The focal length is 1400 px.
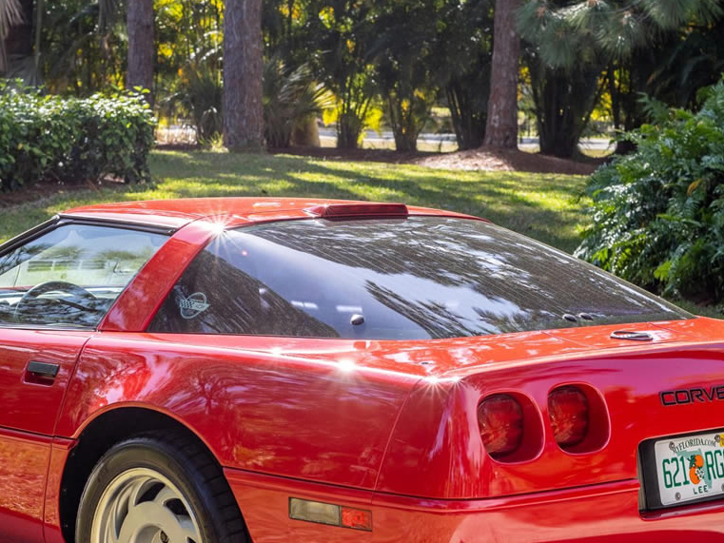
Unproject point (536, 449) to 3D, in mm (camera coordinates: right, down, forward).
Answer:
(397, 407, 3233)

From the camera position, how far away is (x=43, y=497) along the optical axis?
395cm

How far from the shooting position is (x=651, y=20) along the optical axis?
64.9 feet

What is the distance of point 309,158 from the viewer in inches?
839

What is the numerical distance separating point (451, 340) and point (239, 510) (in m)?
0.68

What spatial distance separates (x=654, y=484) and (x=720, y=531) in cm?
27

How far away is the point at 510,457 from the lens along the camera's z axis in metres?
3.23

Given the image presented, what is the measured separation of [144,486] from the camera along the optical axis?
3.72 metres

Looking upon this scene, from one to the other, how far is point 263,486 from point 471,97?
22.9 meters

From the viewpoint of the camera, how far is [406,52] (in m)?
25.9

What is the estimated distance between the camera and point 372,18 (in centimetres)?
2653

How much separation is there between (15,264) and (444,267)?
4.78ft

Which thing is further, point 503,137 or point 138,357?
point 503,137

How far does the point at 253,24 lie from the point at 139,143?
5.67 m

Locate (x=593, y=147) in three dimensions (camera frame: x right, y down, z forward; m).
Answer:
(5.58, -2.99, 34.44)

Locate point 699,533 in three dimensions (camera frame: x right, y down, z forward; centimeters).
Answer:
(84, 65, 353)

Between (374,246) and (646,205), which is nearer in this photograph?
(374,246)

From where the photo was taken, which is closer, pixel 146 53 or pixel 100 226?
pixel 100 226

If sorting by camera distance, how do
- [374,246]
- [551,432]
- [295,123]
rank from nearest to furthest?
[551,432] → [374,246] → [295,123]

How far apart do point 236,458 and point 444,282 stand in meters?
0.85

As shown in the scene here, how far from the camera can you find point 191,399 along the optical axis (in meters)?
3.57

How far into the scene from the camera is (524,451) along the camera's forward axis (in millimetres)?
3243

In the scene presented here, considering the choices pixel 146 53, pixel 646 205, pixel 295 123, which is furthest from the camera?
pixel 295 123
